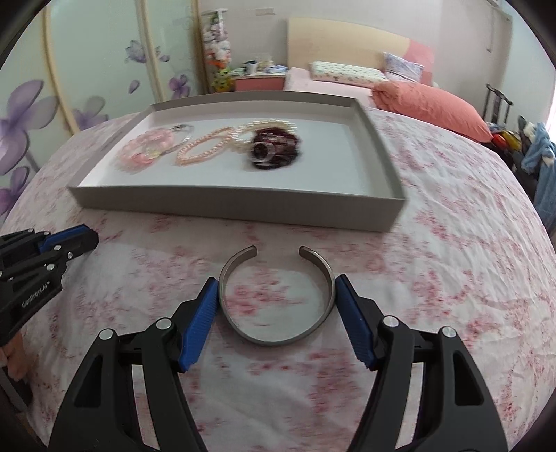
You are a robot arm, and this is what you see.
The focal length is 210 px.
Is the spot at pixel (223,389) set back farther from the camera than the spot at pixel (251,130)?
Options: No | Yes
No
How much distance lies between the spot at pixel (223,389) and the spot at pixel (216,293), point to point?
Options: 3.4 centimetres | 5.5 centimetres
5.5 centimetres
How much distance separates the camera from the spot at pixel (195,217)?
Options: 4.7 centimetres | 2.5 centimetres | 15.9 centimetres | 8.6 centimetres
15.9 centimetres
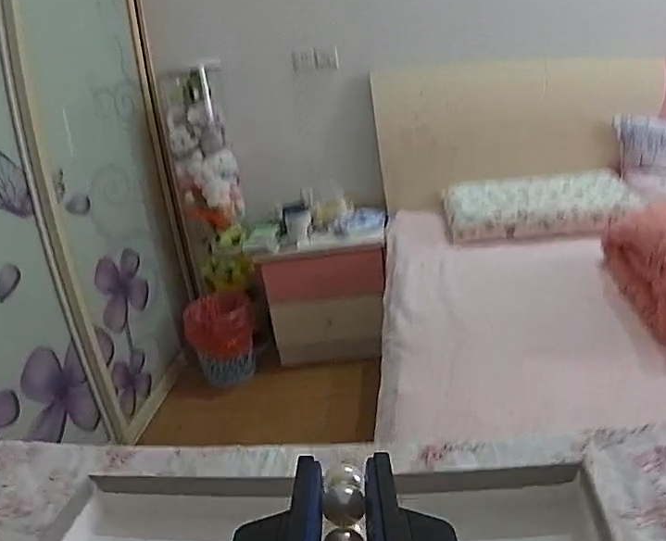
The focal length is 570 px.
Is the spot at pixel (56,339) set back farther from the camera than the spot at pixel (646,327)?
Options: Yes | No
Yes
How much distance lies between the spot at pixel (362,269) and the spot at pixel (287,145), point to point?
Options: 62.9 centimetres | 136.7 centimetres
62.9 centimetres
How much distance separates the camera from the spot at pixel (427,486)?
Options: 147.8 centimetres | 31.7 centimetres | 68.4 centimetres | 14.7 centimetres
31.7 centimetres
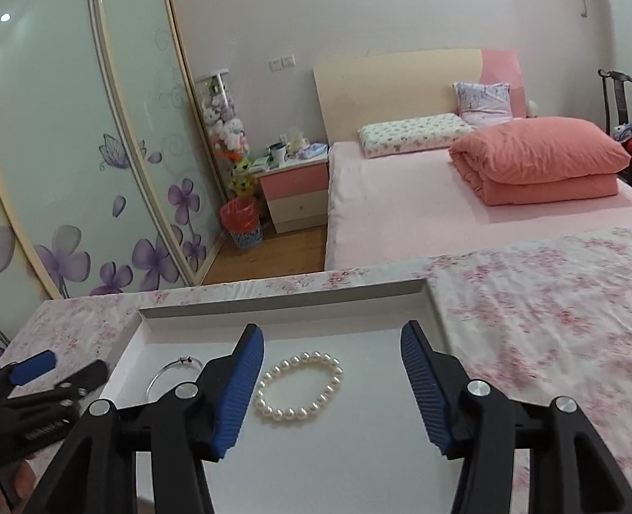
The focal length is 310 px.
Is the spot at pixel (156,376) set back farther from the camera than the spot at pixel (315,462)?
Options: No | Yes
Yes
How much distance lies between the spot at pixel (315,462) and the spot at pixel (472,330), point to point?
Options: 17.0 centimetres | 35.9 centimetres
17.0 centimetres
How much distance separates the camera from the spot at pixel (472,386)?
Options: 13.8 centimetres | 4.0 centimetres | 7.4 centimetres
7.4 centimetres
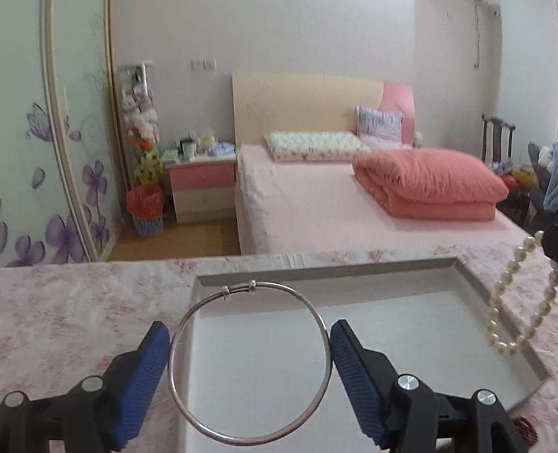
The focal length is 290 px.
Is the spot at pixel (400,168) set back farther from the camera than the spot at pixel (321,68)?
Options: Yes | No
No
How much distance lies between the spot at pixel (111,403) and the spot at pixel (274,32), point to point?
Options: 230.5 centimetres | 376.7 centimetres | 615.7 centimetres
230.5 centimetres
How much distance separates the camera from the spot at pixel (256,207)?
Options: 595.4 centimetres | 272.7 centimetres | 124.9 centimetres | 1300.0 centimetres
124.9 centimetres
